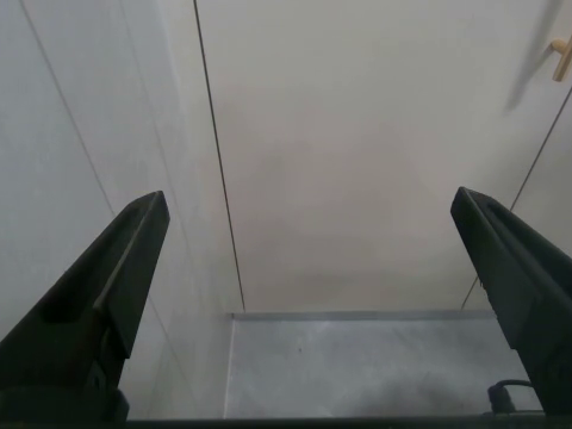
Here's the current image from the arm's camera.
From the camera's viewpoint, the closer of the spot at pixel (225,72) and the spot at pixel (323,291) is the spot at pixel (225,72).
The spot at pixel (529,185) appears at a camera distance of fifty-one centimetres.
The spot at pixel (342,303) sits seventy-one centimetres from the camera.
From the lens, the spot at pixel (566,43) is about thirty-eight centimetres away.
